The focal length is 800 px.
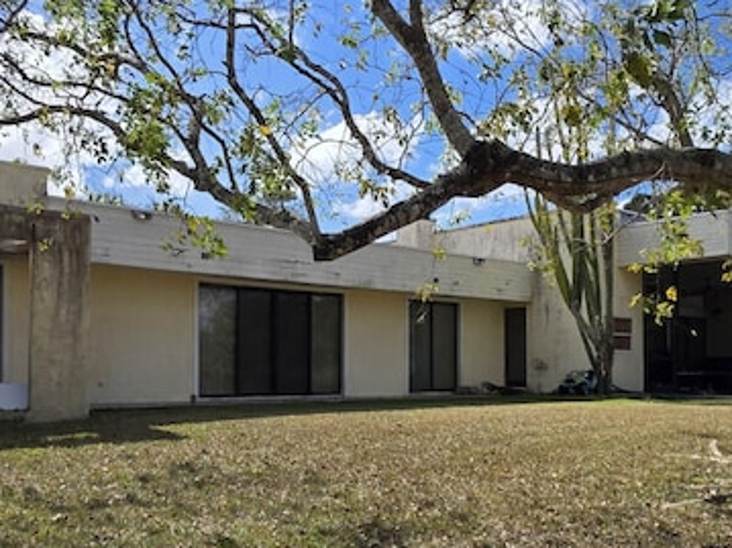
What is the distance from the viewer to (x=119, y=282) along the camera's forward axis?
15.8 metres

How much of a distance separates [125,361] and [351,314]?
17.0 ft

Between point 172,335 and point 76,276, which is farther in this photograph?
point 172,335

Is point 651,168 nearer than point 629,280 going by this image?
Yes

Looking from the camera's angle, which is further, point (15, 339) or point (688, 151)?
point (15, 339)

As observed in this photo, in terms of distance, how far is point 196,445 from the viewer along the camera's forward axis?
29.9ft

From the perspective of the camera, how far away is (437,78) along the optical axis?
5490 mm

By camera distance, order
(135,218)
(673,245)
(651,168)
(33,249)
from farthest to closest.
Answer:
(135,218), (33,249), (673,245), (651,168)

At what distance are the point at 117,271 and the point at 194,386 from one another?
2.61 meters

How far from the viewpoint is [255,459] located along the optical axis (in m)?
8.16

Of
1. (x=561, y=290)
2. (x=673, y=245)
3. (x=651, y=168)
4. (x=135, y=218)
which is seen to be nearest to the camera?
(x=651, y=168)

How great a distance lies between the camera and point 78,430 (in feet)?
34.5

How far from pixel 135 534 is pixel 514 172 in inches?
131

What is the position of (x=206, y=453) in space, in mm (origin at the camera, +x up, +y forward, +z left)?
(-1890, 8494, 1654)

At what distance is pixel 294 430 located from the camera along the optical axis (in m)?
10.7

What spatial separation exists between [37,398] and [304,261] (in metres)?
6.50

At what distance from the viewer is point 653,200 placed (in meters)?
8.41

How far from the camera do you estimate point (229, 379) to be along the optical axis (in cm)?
1682

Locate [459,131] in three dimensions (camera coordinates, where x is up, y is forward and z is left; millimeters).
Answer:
(926, 5326, -623)

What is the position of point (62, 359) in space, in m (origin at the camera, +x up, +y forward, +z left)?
(-1.28, 12.13, 4.37)

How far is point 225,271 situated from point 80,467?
8808 mm

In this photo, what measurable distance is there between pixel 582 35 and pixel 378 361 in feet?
40.7

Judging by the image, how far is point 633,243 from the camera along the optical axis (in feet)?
66.4
